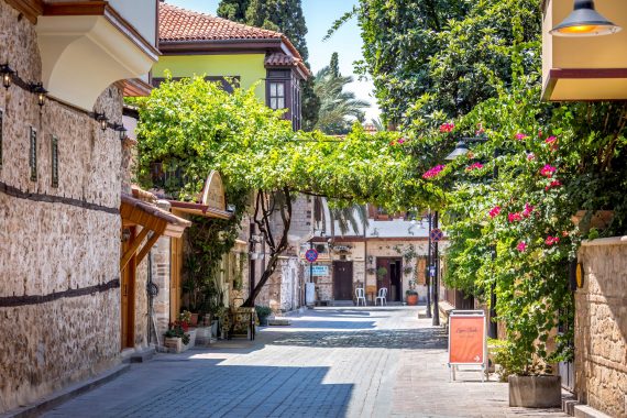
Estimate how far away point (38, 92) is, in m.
14.758
